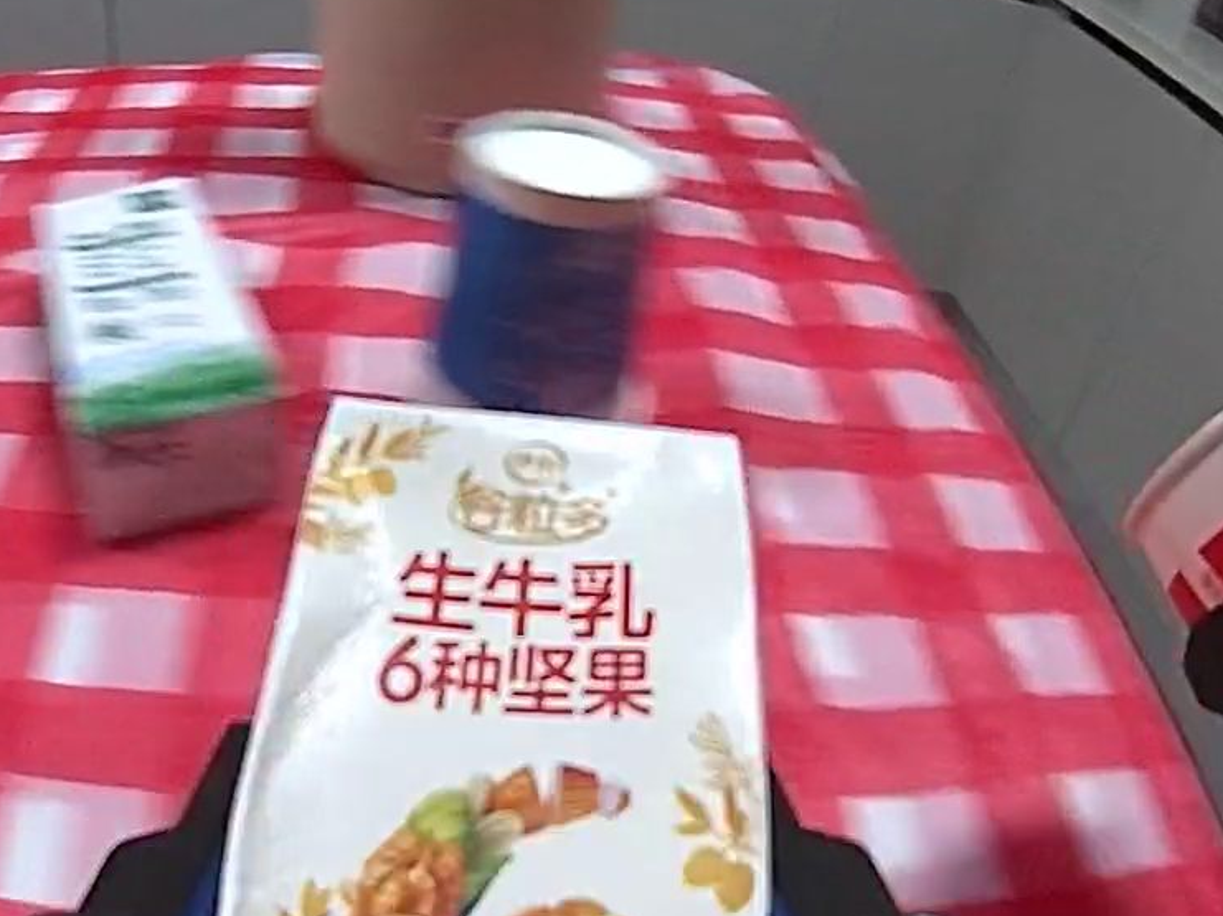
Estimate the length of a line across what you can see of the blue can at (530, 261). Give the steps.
Actual size: about 4.9 cm
Endpoints: (456, 254), (640, 272)
Apparent size = sqrt((640 - 456)^2 + (272 - 254)^2) = 185 px
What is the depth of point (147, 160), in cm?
40.7
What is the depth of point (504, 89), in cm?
36.8
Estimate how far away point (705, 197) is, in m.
0.428
